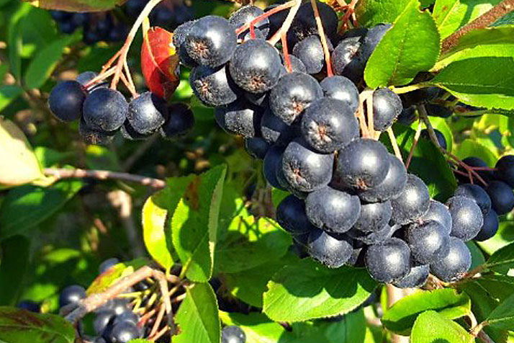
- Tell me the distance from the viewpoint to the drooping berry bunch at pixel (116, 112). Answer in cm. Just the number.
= 23.0
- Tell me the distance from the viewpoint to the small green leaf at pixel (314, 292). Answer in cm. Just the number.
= 23.0
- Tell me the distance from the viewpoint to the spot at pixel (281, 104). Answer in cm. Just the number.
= 18.9
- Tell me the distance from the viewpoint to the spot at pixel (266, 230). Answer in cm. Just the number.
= 27.4
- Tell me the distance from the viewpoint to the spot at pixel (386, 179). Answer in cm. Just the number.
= 19.1
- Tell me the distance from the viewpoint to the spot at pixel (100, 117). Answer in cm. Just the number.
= 22.9
